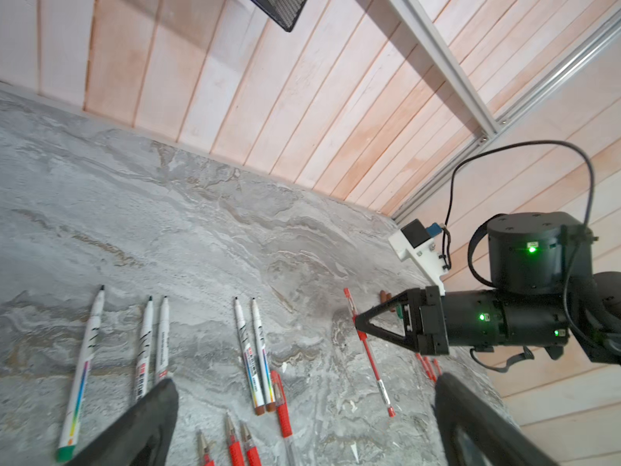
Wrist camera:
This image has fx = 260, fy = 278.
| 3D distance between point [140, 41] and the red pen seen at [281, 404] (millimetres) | 490 |
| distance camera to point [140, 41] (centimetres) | 37.2 |
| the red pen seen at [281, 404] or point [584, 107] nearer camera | red pen seen at [281, 404] |
